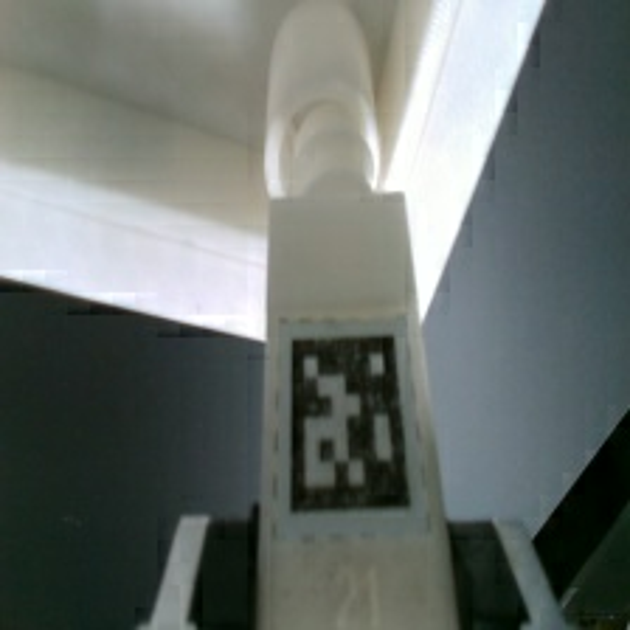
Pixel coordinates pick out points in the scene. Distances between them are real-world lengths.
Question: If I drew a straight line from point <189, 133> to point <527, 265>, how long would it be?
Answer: Roughly 13.9 cm.

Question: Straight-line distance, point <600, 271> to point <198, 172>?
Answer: approx 16.8 cm

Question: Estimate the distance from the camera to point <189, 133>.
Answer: It's 14.5 cm away.

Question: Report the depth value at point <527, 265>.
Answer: Somewhere near 18.9 cm.

